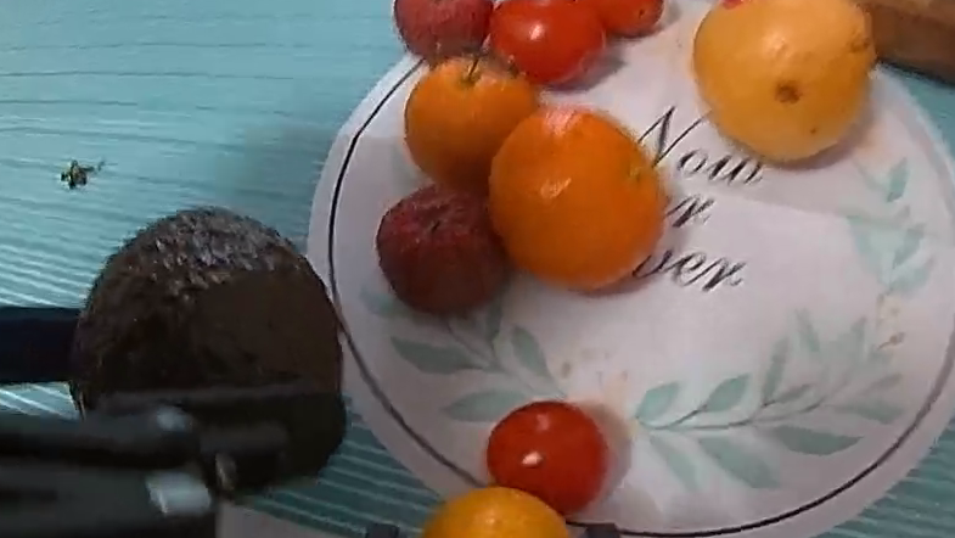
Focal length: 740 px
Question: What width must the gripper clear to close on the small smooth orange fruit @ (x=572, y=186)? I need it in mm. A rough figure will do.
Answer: 43 millimeters

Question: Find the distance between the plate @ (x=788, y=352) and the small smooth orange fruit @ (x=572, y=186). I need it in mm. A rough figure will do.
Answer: 73 millimeters

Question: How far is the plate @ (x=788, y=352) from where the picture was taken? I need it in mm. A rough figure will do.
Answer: 185 millimeters

